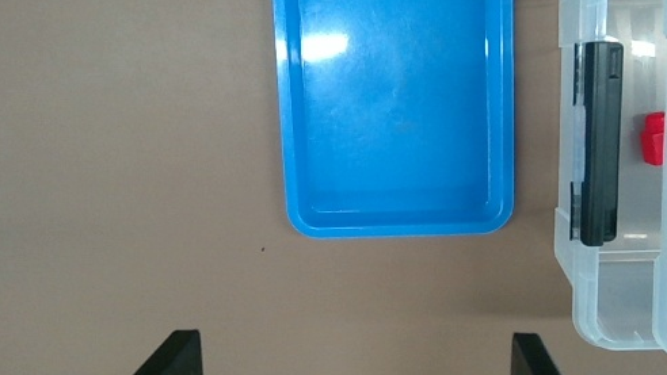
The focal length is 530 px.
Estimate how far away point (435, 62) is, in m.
0.615
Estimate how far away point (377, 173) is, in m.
0.637
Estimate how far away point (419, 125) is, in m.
0.627
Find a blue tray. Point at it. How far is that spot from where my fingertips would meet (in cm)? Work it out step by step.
Where the fingertips would meet: pixel (356, 364), depth ≈ 16.4 cm
Blue tray: pixel (395, 72), depth ≈ 61.8 cm
Forward = object depth - fingertip depth = 61.8 - 16.4 = 45.4 cm
Right of the fingertips ≈ 1.7 cm
Down from the fingertips ≈ -17.2 cm
Straight-line distance = √(forward² + right² + down²) = √(45.4² + 1.7² + (-17.2)²) = 48.6 cm
